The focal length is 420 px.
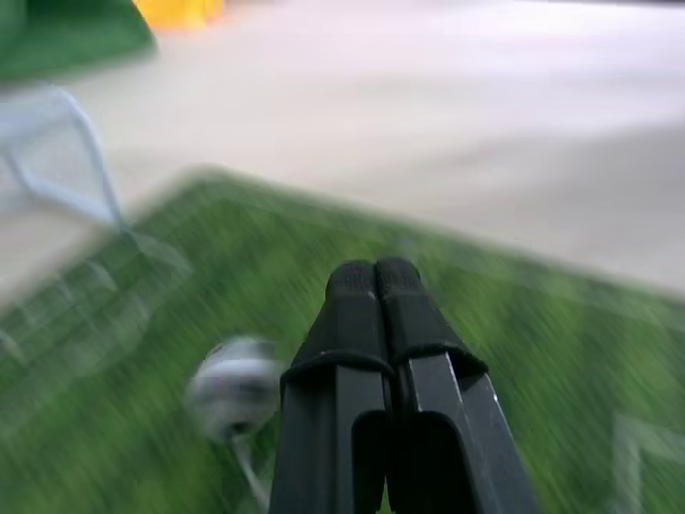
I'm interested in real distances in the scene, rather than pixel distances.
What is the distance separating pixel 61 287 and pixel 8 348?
0.100 feet

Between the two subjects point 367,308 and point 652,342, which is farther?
point 652,342

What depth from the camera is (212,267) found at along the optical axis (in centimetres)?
17.4

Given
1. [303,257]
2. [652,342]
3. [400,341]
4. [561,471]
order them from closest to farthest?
[400,341]
[561,471]
[652,342]
[303,257]

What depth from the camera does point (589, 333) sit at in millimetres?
137

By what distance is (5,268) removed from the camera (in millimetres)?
182

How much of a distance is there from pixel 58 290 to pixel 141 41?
1.060 ft

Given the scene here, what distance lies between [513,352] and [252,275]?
0.10 metres

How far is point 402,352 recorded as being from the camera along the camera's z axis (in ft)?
0.22

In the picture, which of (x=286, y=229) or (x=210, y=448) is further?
(x=286, y=229)

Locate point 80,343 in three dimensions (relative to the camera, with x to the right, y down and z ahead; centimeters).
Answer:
(-9.2, 3.0, 14.6)

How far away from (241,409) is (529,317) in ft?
0.32

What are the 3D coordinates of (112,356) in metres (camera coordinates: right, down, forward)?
(-0.077, 0.033, 0.140)

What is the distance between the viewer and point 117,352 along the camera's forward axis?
14.2 centimetres

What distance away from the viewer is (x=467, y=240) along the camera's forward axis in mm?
178

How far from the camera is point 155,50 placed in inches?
16.78

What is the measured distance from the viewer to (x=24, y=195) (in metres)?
0.23

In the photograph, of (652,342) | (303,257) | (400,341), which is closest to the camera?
(400,341)

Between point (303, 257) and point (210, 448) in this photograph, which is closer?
point (210, 448)

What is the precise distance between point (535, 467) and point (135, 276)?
0.16 metres

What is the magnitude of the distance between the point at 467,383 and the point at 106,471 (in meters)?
0.10

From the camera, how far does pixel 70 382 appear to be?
0.440ft

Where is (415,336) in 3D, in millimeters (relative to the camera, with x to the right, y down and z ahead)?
(12, 13, 69)
